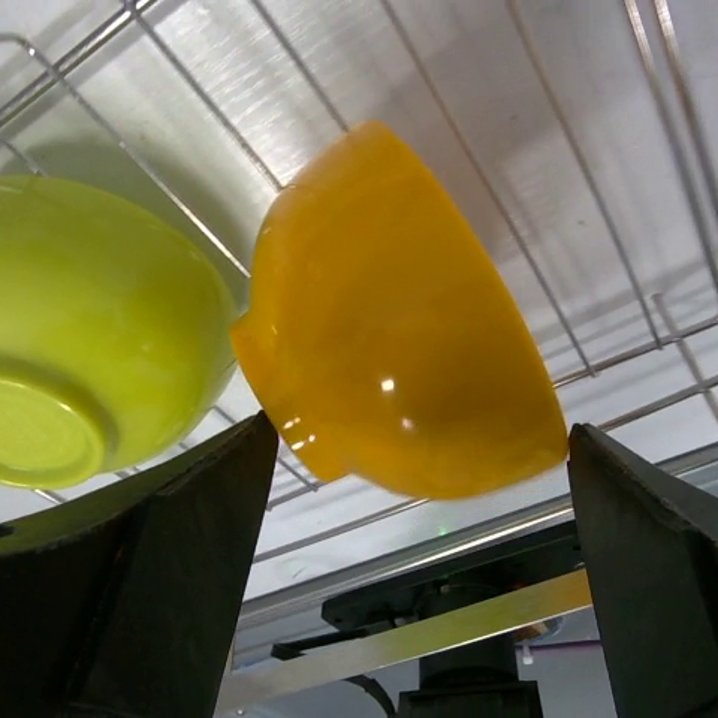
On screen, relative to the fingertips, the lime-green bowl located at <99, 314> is higher.
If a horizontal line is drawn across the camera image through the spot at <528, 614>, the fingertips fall above it.
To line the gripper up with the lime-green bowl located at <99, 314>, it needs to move 95mm to the left.
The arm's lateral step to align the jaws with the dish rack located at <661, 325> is 103mm to the right.
